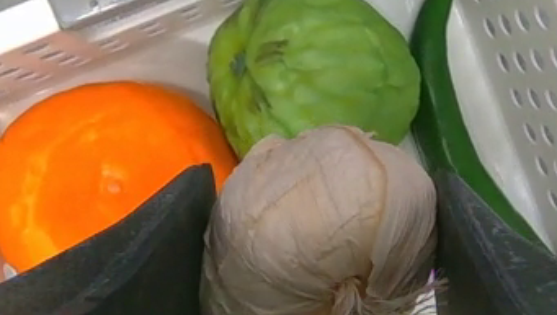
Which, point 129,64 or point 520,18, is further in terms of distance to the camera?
point 129,64

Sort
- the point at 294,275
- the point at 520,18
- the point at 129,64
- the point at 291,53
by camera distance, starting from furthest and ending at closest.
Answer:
the point at 129,64 > the point at 520,18 > the point at 291,53 > the point at 294,275

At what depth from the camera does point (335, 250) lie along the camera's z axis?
12.0 centimetres

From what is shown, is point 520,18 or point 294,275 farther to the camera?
point 520,18

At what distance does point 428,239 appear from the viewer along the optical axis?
12.7cm

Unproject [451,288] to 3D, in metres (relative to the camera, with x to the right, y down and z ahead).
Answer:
(0.028, 0.021, 0.113)

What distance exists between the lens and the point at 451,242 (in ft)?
0.370

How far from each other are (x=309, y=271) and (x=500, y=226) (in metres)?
0.033

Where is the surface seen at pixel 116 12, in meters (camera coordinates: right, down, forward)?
(-0.046, -0.042, 0.208)

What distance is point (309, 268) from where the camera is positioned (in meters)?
0.120

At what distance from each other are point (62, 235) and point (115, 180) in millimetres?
24

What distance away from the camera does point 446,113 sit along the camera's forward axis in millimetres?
266

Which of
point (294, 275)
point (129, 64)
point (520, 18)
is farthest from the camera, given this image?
point (129, 64)

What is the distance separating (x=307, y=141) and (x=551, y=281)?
5.6 centimetres

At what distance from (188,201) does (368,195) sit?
3.1cm

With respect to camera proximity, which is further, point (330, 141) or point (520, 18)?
point (520, 18)

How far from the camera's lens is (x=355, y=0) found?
22.8 cm

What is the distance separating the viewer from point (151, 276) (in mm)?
98

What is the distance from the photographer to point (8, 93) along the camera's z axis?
0.830 feet

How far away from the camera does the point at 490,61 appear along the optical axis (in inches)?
10.95

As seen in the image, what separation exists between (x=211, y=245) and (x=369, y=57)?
0.109m

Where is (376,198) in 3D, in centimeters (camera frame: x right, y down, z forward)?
(1.7, 0.7, 12.1)
